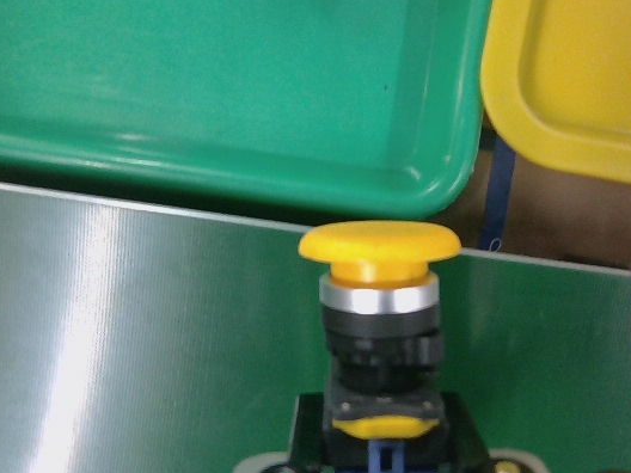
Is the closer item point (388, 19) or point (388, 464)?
point (388, 464)

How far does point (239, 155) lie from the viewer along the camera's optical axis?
0.237 metres

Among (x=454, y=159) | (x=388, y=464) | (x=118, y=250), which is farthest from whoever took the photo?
(x=454, y=159)

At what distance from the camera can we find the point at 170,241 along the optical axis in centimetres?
17.7

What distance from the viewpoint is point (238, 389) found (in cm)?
18.0

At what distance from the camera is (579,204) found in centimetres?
24.0

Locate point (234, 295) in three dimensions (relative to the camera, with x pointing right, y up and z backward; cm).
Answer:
(-2.6, -1.9, -17.8)

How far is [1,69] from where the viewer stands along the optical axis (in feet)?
0.805

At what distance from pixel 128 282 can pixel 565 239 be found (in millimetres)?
181

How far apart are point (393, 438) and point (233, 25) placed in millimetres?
185

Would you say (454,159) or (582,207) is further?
(582,207)

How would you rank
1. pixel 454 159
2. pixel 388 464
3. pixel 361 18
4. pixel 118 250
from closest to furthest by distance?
1. pixel 388 464
2. pixel 118 250
3. pixel 454 159
4. pixel 361 18

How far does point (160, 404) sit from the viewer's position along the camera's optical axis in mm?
181

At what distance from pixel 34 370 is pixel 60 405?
0.014 meters

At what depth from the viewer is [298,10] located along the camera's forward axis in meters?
0.238

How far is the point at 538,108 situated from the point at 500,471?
17.2 cm

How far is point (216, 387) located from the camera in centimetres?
18.0

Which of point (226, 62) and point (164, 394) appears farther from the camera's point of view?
point (226, 62)

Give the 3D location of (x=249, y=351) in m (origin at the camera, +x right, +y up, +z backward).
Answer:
(-0.021, -0.037, -0.179)

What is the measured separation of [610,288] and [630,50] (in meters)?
0.122

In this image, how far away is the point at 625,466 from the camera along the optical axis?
17.6cm

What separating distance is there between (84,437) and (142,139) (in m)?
0.123

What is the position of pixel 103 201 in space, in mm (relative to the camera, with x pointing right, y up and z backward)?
(-67, 11, -178)
